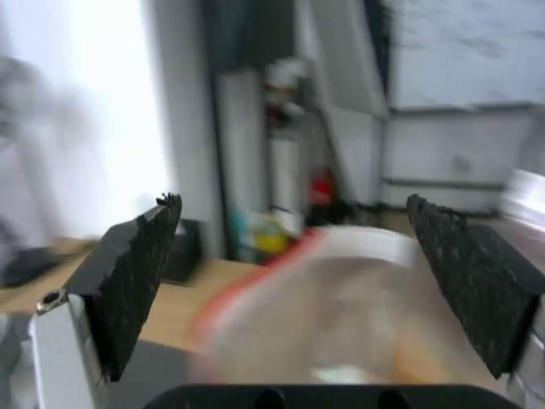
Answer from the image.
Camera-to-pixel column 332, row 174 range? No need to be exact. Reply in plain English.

The range from the camera to pixel column 332, row 174 is 10 ft.

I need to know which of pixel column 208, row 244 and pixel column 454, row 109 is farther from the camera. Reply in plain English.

Checking pixel column 208, row 244 against pixel column 454, row 109, the farther from the camera turns out to be pixel column 454, row 109.

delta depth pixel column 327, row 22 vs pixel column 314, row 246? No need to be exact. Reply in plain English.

The additional distance from the camera to pixel column 327, row 22, beyond pixel column 314, row 246, is 4 ft.

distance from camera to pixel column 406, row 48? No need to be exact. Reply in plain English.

Pixel column 406, row 48 is at a depth of 8 ft.

